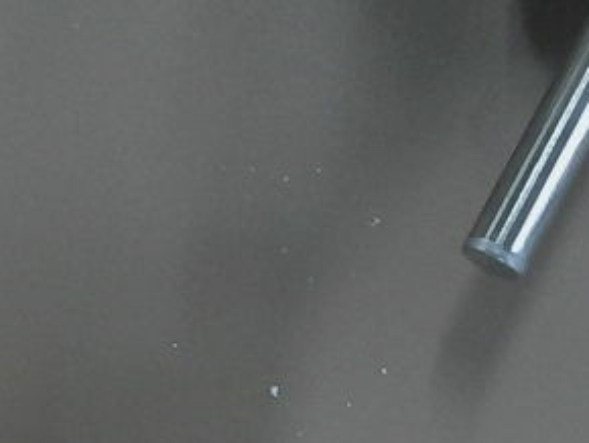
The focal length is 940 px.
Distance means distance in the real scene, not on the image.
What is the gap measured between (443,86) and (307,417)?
0.393ft

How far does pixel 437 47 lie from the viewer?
321 millimetres

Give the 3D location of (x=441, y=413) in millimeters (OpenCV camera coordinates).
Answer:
(49, 64, 306)

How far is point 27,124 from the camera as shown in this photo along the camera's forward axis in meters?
0.327

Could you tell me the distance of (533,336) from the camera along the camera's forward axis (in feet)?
1.009

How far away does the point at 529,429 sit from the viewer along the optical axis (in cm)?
30.4

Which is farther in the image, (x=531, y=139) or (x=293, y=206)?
(x=293, y=206)

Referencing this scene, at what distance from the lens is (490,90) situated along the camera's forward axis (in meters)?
0.318

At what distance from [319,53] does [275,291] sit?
81mm

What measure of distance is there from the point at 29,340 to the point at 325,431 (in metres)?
0.105

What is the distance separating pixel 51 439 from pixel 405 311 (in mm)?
126

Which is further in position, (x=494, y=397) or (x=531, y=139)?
(x=494, y=397)

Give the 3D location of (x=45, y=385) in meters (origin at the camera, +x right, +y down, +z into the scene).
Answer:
(-0.084, 0.055, 0.316)

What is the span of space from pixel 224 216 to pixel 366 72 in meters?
0.068

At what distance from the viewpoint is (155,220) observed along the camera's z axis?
1.050ft

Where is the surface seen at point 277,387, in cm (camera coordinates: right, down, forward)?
(-0.6, 5.5, 31.1)

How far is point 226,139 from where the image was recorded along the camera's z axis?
1.056 ft

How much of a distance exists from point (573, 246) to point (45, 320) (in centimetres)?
17.9

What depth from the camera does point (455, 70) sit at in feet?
1.050

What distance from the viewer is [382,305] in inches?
12.28

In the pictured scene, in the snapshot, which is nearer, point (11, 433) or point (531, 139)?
point (531, 139)
